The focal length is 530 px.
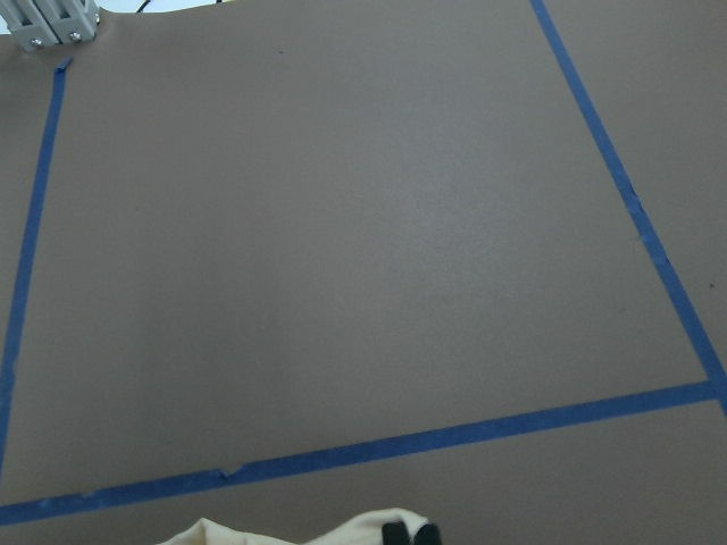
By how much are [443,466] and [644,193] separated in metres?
0.216

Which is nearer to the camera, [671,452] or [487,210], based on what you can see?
[671,452]

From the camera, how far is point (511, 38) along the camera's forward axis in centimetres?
41.7

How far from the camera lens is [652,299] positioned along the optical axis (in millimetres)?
303

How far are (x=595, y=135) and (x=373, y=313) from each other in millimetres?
202

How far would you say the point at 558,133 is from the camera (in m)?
0.367

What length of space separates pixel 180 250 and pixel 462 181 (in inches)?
7.63

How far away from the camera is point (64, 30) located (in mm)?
437

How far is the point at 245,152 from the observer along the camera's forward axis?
0.382 m

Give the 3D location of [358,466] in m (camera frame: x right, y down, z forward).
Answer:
(-0.003, 0.102, 0.273)

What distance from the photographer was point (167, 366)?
1.010 ft

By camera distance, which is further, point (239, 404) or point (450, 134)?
point (450, 134)

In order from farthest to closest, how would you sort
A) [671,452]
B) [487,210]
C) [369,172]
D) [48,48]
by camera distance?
[48,48] → [369,172] → [487,210] → [671,452]

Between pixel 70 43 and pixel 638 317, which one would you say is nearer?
pixel 638 317

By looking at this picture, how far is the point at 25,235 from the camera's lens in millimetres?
362

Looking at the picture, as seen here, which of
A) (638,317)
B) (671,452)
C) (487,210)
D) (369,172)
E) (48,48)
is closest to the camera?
(671,452)

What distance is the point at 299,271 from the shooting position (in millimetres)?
331

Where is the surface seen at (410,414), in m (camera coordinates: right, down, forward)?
(0.025, 0.078, 0.283)

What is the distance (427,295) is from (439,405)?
6.6 centimetres

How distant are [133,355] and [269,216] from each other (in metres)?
0.121

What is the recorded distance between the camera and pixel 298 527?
0.262m

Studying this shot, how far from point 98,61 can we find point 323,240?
0.895ft

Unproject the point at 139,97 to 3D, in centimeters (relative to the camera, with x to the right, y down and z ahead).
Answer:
(-18.0, -13.9, 41.9)
